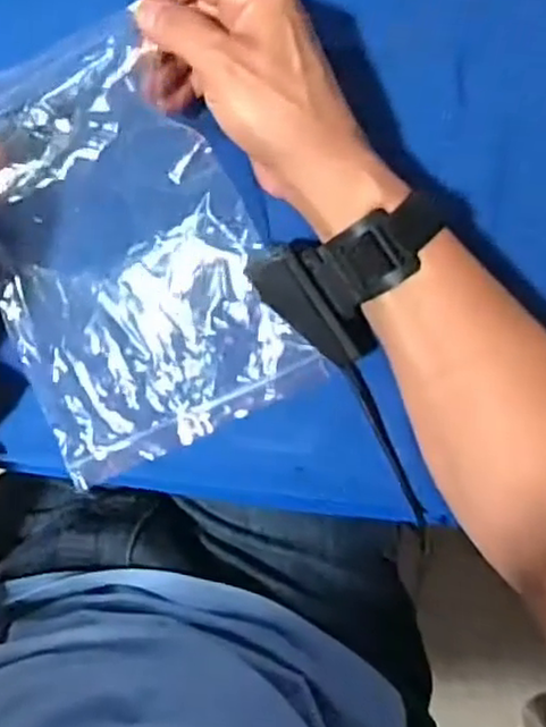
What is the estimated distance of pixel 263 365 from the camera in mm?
435

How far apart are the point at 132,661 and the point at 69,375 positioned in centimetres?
15.7

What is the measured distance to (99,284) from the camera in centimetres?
43.0

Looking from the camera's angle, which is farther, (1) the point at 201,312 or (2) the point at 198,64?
(1) the point at 201,312

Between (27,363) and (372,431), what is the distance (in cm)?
19.7

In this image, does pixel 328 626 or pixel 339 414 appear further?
pixel 328 626

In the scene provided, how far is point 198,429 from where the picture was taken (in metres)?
0.438

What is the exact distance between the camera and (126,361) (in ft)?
1.433

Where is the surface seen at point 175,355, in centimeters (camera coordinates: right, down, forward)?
(-5.6, -0.5, 43.6)

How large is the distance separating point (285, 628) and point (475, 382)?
0.207 m

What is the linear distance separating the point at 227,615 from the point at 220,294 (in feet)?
0.659

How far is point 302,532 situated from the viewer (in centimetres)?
51.0

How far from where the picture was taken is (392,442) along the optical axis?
43.8 centimetres

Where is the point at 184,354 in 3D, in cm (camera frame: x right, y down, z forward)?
(-5.1, -0.6, 43.6)

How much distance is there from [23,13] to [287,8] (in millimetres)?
225

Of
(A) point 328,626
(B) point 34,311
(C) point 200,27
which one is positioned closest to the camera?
(C) point 200,27

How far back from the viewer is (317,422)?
0.440 m

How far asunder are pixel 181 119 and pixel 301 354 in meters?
0.143

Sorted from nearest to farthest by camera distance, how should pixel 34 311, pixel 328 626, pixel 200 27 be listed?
pixel 200 27 < pixel 34 311 < pixel 328 626

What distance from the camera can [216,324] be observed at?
1.422 ft

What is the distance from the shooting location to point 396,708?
508 millimetres

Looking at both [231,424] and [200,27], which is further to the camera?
[231,424]

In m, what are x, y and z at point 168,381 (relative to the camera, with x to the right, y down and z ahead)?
(-0.060, 0.010, 0.438)
